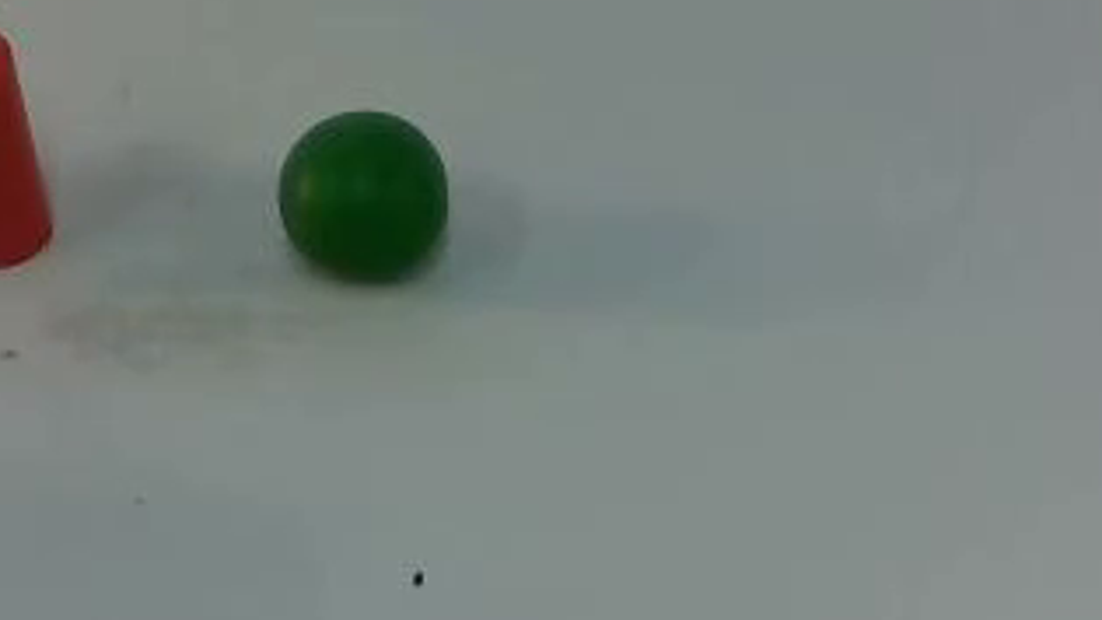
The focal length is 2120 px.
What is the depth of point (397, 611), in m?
0.494
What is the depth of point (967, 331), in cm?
54.5
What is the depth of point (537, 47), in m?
0.628
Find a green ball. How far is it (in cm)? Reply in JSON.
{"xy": [362, 183], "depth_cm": 54.0}
